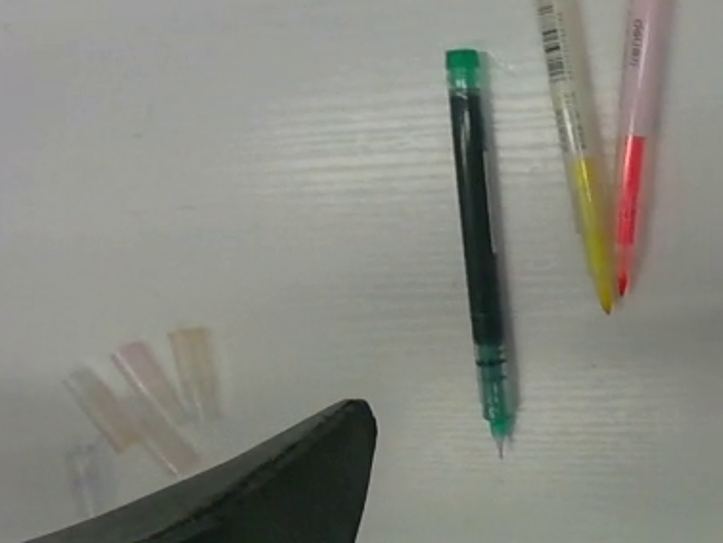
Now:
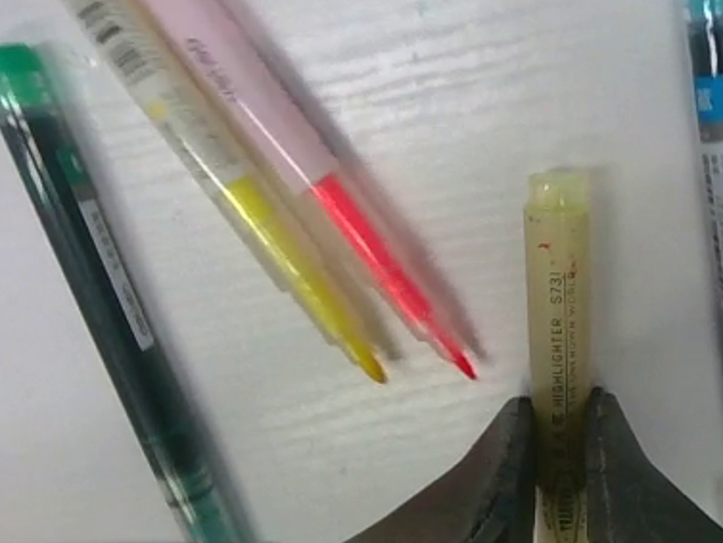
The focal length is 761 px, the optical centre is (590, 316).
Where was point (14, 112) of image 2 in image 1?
[462, 89]
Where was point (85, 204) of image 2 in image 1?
[485, 152]
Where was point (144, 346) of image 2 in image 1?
[494, 251]
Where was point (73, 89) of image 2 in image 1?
[495, 81]
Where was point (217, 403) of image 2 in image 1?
[525, 301]
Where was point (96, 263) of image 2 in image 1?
[480, 192]
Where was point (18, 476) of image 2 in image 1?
[368, 333]
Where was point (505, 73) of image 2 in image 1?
out of view
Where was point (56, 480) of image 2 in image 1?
[394, 339]
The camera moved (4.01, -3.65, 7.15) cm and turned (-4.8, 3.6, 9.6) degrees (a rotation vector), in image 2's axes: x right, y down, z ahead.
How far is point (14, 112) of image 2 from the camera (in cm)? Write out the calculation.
In image 1: (462, 89)
Lens distortion: too large to triangulate
Estimated depth ≈ 13.2 cm
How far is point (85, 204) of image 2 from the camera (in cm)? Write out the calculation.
In image 1: (485, 152)
Lens distortion: too large to triangulate
Estimated depth ≈ 13.8 cm
